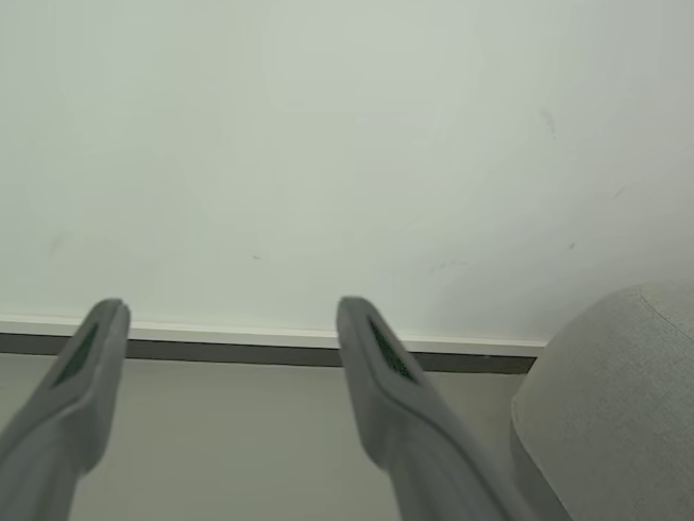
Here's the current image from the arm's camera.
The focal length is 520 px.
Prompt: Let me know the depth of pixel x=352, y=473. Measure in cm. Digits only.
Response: 71.1

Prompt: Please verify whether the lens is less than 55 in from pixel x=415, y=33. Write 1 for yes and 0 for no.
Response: 1

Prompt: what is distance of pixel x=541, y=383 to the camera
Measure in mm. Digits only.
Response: 686

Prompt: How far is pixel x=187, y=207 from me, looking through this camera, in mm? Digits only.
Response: 669

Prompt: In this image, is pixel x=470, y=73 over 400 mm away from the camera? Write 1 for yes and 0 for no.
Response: 1

